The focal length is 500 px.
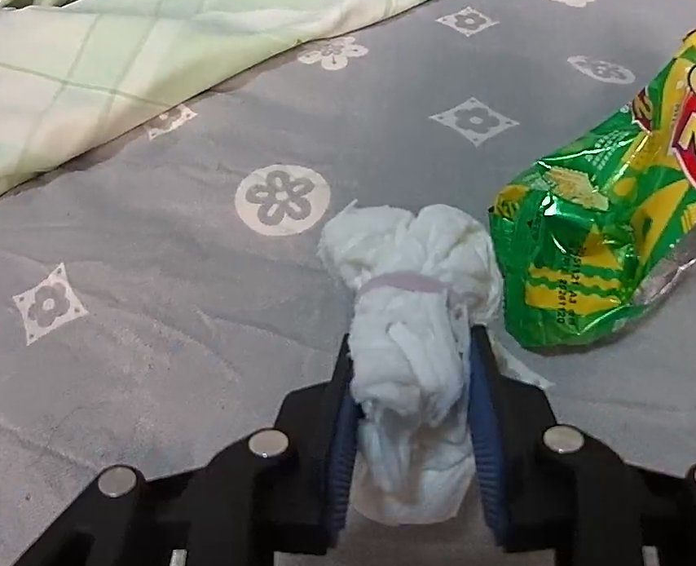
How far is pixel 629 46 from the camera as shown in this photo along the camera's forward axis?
30.3 cm

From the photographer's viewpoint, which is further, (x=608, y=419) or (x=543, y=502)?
(x=608, y=419)

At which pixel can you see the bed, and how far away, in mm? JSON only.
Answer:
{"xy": [101, 257], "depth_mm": 228}

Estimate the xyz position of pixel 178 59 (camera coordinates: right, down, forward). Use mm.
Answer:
(-112, -138, 284)

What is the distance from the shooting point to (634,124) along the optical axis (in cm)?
20.0

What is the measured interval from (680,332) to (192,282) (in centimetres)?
21.3

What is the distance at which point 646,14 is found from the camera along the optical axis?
1.085 feet

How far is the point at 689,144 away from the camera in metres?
0.153

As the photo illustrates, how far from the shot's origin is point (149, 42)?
0.283 m

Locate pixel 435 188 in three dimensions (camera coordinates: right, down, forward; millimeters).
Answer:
(42, -45, 238)

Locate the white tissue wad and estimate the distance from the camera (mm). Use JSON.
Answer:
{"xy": [411, 322], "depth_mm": 110}

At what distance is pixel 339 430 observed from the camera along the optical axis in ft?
0.297

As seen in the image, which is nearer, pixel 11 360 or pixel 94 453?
pixel 94 453

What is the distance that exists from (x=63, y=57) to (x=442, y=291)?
309 millimetres

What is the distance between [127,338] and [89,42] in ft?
0.703

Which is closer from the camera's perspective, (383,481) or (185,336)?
(383,481)

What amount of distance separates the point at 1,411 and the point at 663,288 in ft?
0.944

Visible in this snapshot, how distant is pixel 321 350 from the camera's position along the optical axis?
0.195 meters

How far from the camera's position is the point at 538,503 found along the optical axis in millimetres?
69
